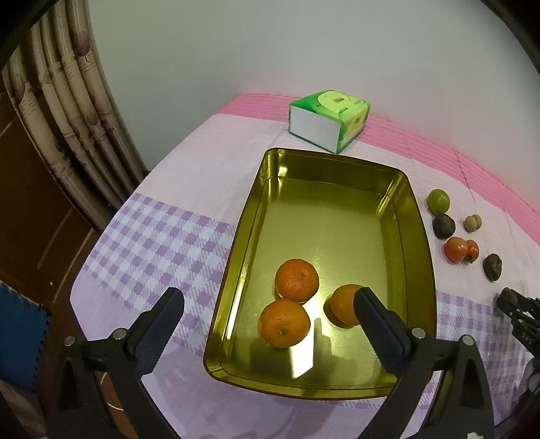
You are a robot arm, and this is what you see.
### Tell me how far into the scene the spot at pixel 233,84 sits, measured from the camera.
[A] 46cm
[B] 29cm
A

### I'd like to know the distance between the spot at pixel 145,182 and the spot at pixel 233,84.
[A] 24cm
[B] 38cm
B

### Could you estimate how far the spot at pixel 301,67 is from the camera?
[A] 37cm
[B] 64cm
A

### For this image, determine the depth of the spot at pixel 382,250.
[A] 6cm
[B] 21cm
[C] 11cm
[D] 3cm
B

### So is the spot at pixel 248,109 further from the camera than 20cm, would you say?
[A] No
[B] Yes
B

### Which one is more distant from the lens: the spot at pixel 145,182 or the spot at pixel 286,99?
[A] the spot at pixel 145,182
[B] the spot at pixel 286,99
B

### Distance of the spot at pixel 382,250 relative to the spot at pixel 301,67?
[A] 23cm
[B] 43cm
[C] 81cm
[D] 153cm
B

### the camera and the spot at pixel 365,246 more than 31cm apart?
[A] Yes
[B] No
B

